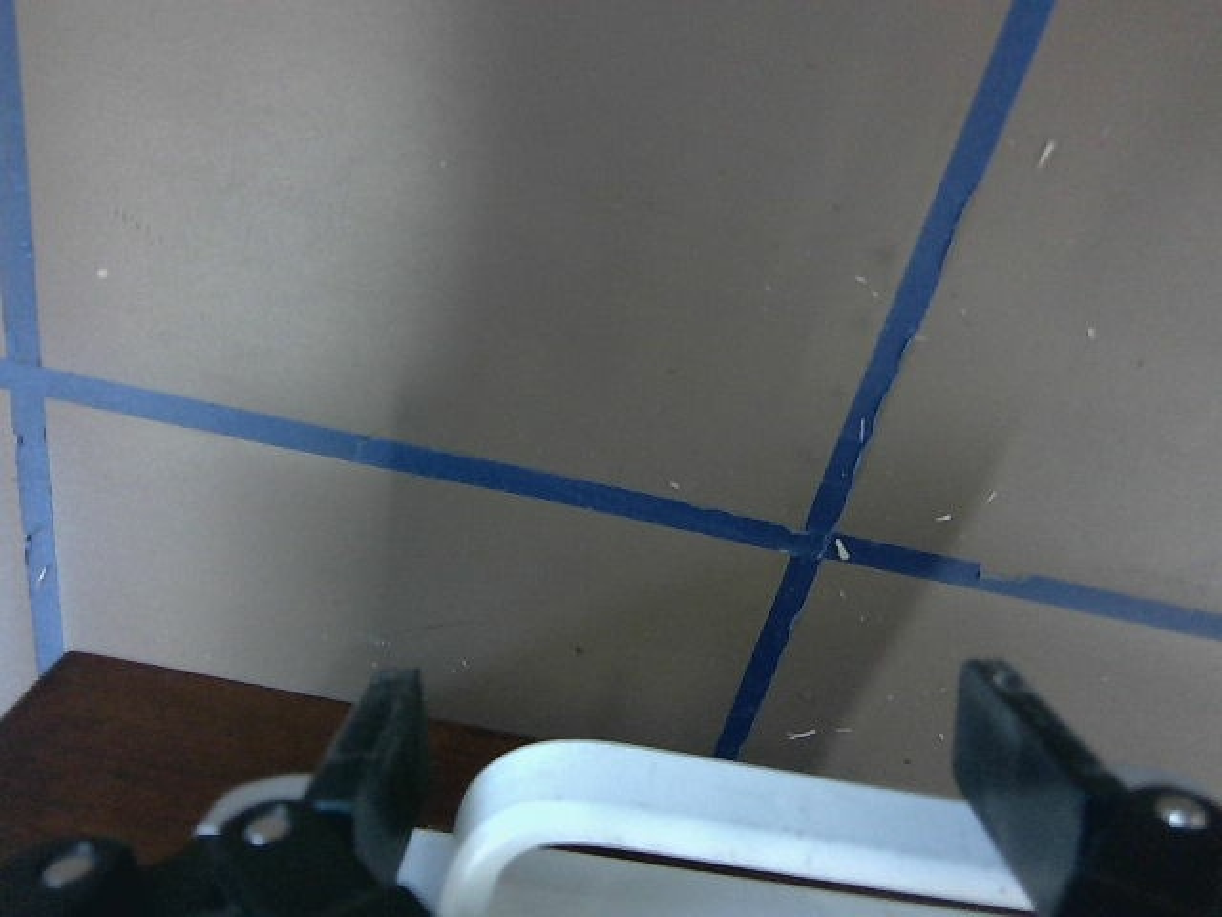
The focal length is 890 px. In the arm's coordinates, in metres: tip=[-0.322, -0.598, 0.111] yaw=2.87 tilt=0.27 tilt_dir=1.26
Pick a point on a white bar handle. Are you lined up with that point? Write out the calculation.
White bar handle: pixel (764, 812)
Where the gripper would land: (690, 673)
Offset right in the image: about 0.009 m
Offset up in the image: about 0.001 m
Image right, in the arm's axes = (cos(yaw), sin(yaw)) = (cos(2.87), sin(2.87)) = (-0.963, 0.268)
Image up, in the arm's axes = (-sin(yaw), cos(yaw)) = (-0.268, -0.963)
Move = offset right * image right + offset up * image up = 0.009 * (-0.963, 0.268) + 0.001 * (-0.268, -0.963) = (-0.009, 0.001) m
New position = tip + move = (-0.322, -0.598) + (-0.009, 0.001) = (-0.331, -0.597) m
Length of the move = sqrt((-0.009)^2 + 0.001^2) = 0.009 m
Lined up (within 0.02 m)? 0.009 < 0.02, so yes
